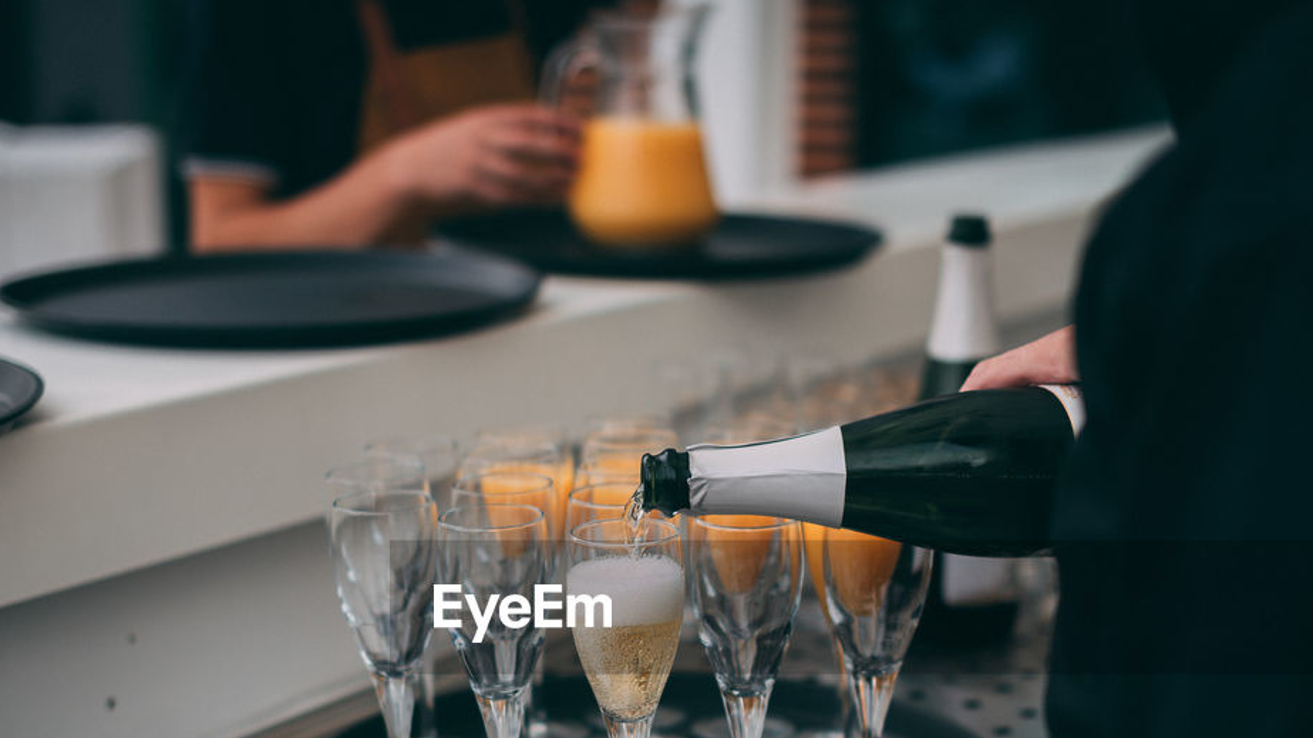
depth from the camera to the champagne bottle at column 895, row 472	4.5 ft.
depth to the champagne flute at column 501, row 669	4.7 ft.
